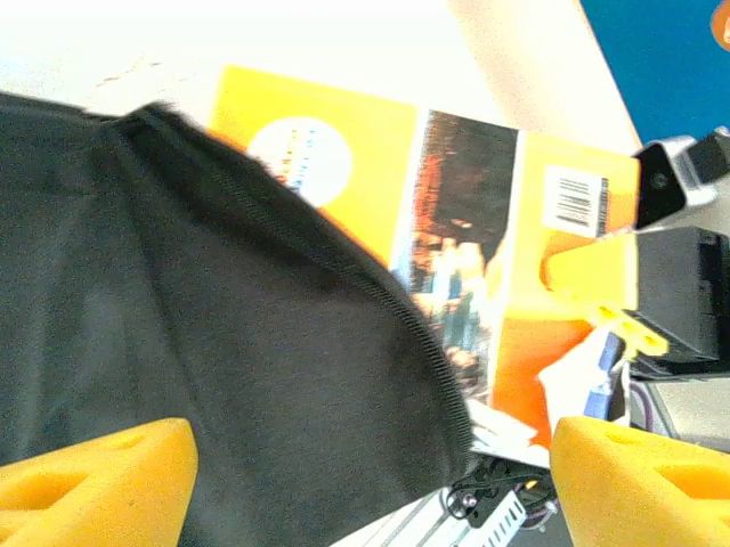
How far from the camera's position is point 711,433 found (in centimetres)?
68.3

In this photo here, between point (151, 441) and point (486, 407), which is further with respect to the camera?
point (486, 407)

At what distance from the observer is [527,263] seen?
21.5 centimetres

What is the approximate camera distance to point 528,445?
0.20 meters

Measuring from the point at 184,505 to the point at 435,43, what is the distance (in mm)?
615

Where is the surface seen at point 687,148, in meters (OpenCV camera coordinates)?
(0.172, -0.067, 0.238)

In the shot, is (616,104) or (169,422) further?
(616,104)

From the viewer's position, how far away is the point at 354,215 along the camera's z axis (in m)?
0.21

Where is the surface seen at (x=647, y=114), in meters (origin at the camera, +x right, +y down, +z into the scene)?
(0.348, -0.196, 0.549)

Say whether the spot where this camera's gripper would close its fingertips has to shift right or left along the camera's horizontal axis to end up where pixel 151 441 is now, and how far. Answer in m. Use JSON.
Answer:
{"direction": "left", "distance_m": 0.040}

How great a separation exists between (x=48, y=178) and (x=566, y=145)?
275mm

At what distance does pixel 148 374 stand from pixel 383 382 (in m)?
0.12

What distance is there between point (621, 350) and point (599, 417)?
0.108 feet

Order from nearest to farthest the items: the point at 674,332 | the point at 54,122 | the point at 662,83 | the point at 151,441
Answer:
1. the point at 151,441
2. the point at 674,332
3. the point at 54,122
4. the point at 662,83

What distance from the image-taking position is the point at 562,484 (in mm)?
90

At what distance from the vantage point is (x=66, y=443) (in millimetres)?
202

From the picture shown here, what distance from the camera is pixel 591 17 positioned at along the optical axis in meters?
0.54

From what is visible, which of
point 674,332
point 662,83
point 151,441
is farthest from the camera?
point 662,83

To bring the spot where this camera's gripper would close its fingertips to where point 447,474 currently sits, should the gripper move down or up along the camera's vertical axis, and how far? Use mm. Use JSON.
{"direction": "down", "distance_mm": 54}

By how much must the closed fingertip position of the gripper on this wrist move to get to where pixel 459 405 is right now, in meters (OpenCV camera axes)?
(0.037, 0.020, 0.093)

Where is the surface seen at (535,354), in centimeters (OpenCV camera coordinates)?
(7.8, 3.8, 20.5)

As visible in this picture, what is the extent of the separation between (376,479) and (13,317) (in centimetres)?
18.2

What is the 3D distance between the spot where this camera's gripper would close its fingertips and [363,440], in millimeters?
122

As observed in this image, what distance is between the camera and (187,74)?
1.338ft

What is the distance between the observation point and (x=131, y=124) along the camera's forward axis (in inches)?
10.04

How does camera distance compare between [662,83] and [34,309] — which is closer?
[34,309]
